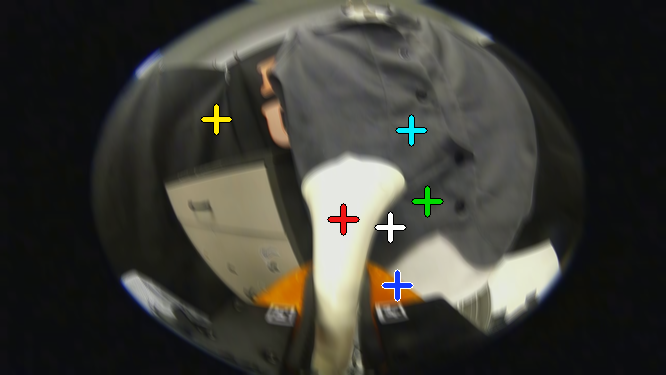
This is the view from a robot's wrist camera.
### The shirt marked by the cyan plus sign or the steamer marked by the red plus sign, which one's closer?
steamer

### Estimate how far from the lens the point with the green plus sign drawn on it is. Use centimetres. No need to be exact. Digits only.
21

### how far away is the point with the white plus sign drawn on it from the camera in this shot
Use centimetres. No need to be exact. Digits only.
24

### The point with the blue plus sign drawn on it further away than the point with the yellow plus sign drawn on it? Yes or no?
No

